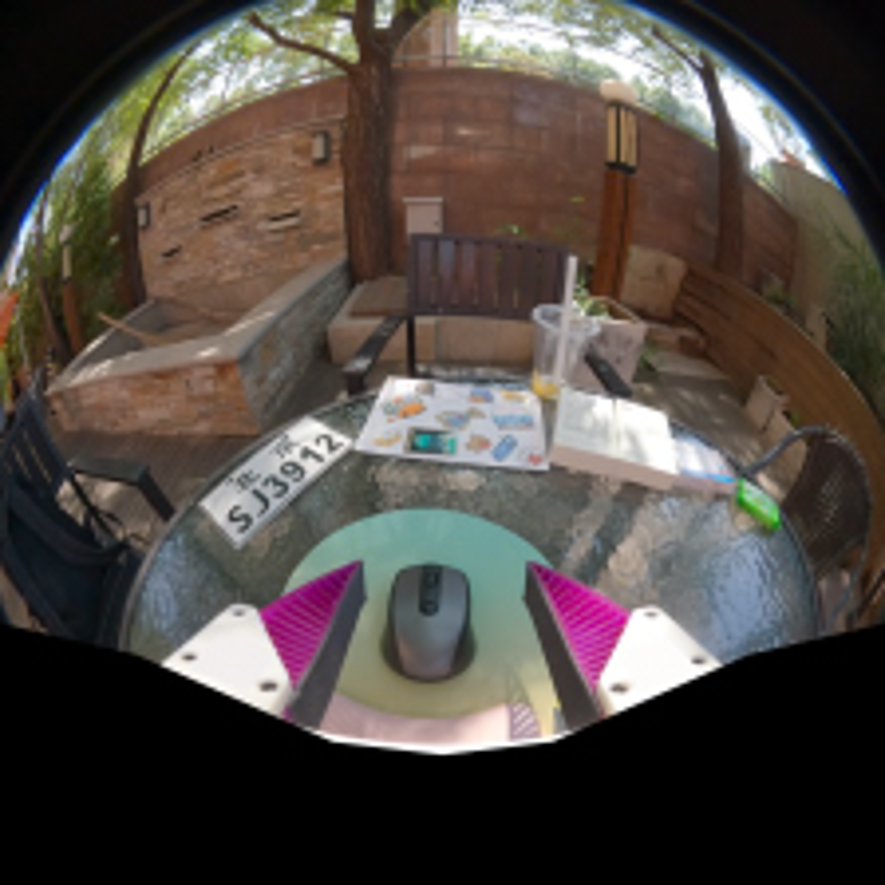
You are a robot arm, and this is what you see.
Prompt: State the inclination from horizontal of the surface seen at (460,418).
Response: 0 deg

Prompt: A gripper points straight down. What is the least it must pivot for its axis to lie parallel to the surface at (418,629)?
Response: 83 deg

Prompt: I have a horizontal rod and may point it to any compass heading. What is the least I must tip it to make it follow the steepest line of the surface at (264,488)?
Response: 0 deg

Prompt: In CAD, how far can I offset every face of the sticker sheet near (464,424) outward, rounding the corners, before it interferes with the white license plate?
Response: 0.9 centimeters

